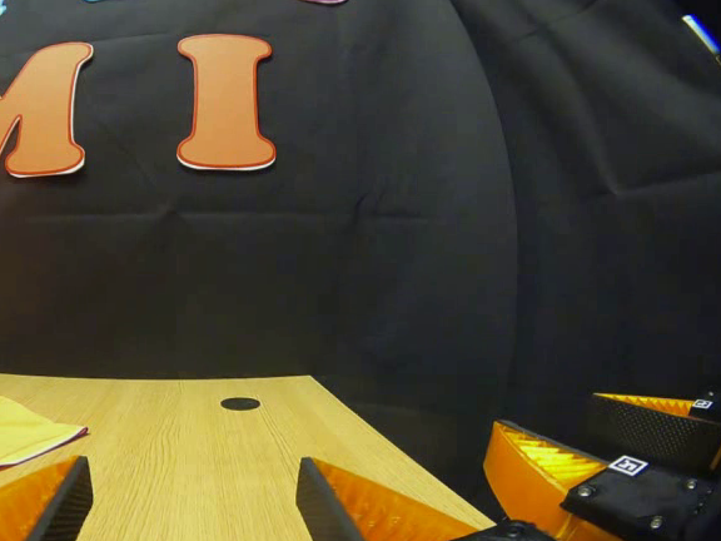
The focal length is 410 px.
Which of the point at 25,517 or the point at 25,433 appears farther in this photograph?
the point at 25,433

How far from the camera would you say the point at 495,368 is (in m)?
0.711

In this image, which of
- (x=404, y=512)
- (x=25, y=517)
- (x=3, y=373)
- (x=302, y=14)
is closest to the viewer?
(x=25, y=517)

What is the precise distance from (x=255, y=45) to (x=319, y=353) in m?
0.672

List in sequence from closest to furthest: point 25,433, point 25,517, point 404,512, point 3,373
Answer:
point 25,517, point 404,512, point 25,433, point 3,373

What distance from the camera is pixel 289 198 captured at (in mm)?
676

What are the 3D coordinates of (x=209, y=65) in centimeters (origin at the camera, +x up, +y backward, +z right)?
(43.9, -62.1, -23.7)

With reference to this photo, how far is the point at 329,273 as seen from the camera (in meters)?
0.698

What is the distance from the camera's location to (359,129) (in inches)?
27.36

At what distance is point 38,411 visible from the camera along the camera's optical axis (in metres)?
0.362

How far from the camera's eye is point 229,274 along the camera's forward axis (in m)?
0.634

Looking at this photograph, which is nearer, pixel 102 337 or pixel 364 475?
pixel 364 475

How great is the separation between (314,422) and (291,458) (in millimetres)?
110

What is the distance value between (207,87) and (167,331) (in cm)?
50.2

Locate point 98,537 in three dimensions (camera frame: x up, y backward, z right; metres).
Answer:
(-0.214, -0.173, -0.155)

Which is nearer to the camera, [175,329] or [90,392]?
[90,392]

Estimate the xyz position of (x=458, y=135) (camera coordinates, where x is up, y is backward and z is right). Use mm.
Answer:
(266, -681, 197)

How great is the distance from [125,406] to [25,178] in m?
0.479

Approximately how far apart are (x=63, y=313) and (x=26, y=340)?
92 mm

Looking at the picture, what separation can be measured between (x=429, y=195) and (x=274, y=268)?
1.005ft

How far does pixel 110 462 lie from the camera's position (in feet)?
0.948

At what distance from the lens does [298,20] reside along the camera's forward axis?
0.688m

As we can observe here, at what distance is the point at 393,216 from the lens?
27.21 inches
